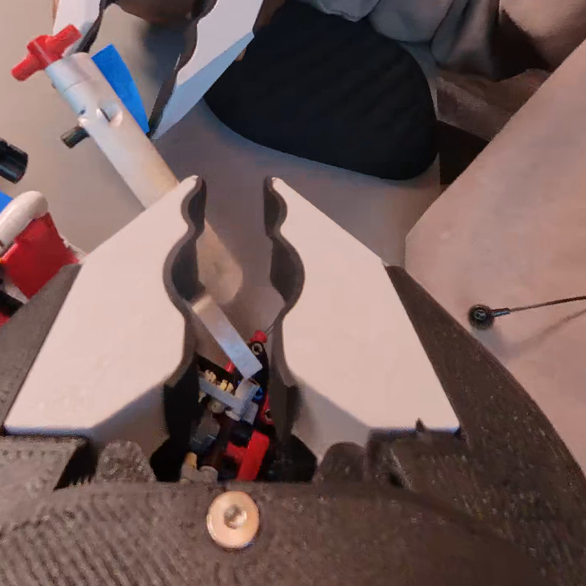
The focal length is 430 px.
is point (145, 193) closer than 4.1 in to the camera
Answer yes or no.
=> No
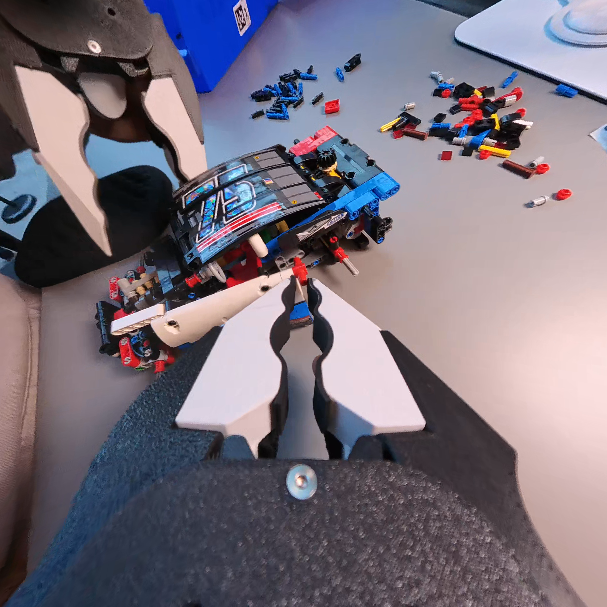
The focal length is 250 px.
is point (26, 158) closer than 150 in to the camera
Answer yes or no.
=> Yes
